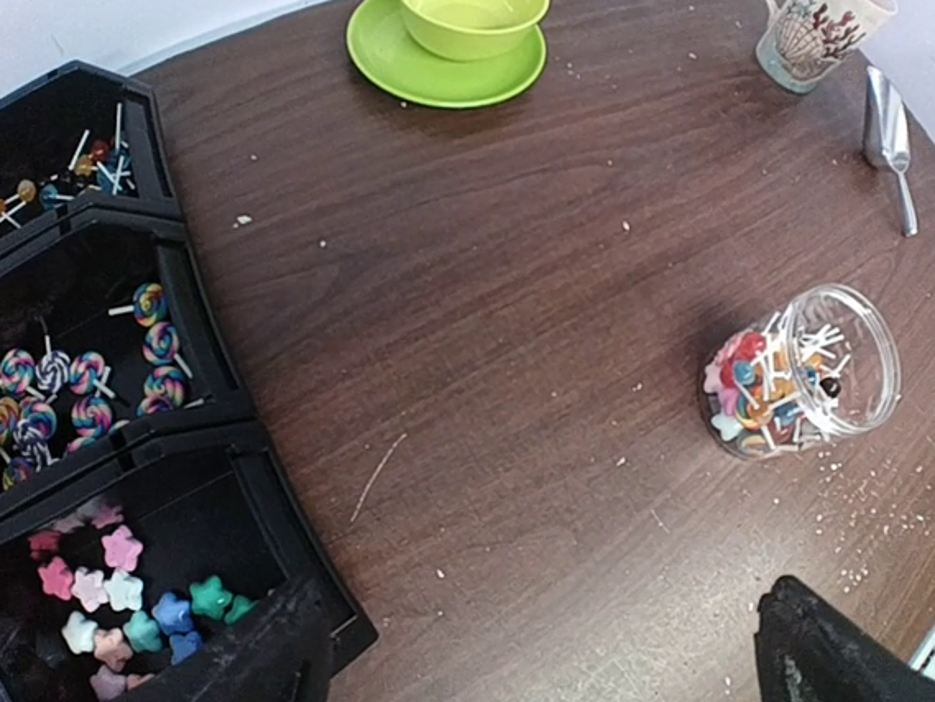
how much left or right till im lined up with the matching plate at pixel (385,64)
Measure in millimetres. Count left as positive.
+116
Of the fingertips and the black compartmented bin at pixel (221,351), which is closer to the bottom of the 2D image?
the fingertips
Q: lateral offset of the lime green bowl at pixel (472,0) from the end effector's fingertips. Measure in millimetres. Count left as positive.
+59
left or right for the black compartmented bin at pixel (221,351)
left
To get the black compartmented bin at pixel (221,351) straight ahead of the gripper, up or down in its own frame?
down
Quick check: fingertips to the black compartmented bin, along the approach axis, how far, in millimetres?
154
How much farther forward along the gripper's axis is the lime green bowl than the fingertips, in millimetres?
401
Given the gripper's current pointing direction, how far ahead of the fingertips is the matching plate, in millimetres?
343
